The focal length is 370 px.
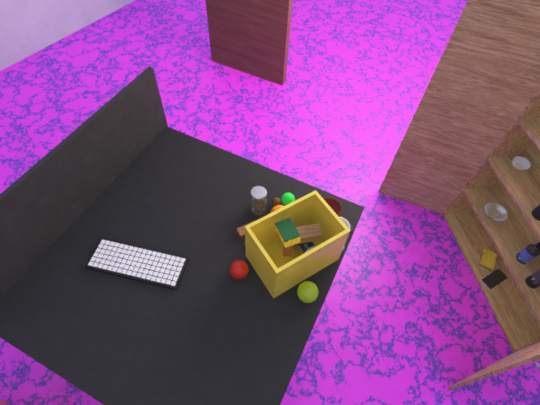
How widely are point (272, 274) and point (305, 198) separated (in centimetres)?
30.1

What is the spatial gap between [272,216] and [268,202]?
0.296 meters

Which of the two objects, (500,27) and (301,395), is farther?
(301,395)

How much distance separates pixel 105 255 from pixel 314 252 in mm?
788

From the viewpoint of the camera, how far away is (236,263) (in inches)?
52.89

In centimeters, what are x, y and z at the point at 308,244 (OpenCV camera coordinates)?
(14.6, 15.9, 140.4)

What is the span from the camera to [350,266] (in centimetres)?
215.8

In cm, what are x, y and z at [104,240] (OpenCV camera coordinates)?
(-64.1, 14.5, 142.7)

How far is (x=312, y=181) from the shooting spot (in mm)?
2505

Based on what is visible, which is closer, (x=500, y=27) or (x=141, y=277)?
(x=141, y=277)

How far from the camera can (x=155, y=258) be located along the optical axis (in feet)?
4.561

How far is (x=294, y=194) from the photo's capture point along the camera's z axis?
1.606 metres

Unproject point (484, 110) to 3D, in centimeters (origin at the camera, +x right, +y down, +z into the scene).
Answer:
(101.7, -43.3, 174.7)

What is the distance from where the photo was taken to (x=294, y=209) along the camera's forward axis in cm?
133.8

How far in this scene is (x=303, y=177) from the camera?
8.279 feet

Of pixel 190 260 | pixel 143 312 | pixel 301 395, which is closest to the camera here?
pixel 143 312

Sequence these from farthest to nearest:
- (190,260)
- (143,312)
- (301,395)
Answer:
(301,395) > (190,260) > (143,312)

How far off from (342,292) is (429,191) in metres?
0.840

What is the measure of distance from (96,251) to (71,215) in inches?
7.79

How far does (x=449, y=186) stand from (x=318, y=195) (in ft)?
4.044

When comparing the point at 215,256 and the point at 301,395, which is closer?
the point at 215,256

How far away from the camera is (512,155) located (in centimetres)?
194.2

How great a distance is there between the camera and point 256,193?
1.450 m
